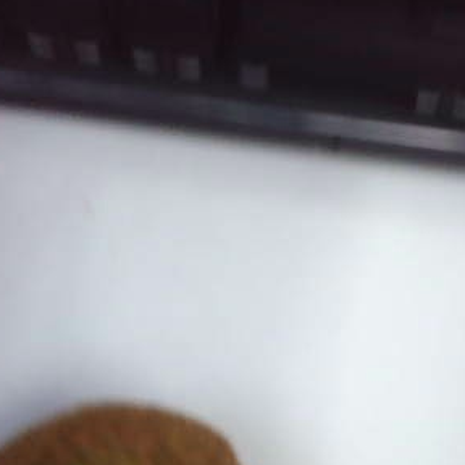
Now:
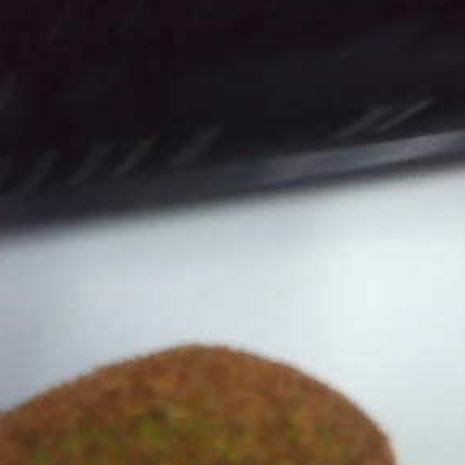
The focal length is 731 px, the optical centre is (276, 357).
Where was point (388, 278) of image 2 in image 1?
[393, 262]
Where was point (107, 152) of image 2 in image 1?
[157, 55]
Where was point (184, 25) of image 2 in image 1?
out of view
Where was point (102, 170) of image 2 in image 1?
[146, 72]
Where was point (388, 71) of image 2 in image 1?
[452, 60]
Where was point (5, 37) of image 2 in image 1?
out of view
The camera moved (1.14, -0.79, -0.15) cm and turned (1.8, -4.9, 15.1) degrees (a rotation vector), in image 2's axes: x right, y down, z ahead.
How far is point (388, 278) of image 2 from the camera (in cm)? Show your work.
Match in image 1: (393, 262)
Lens distortion: small
Without the rotation = (393, 262) rotated by (-1.8, 4.9, -15.1) degrees = (430, 248)
Shift in x = 430 - 388 = 42 px
Pixels from centre = 430 - 276 = 154 px
Depth = (focal length * move right - pixels from centre * move ahead) / shift = (731 * 1.14 - 154 * (-0.15)) / 42 = (833.34 - (-23.1)) / 42 = 856.44 / 42 = 20.4 cm
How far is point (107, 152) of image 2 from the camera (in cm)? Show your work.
Match in image 1: (157, 55)
Lens distortion: small
Without the rotation = (157, 55) rotated by (-1.8, 4.9, -15.1) degrees = (151, 117)
Shift in x = 151 - 107 = 44 px
Pixels from centre = 151 - 276 = -125 px
Depth = (focal length * move right - pixels from centre * move ahead) / shift = (731 * 1.14 - (-125) * (-0.15)) / 44 = (833.34 - 18.75) / 44 = 814.59 / 44 = 18.5 cm
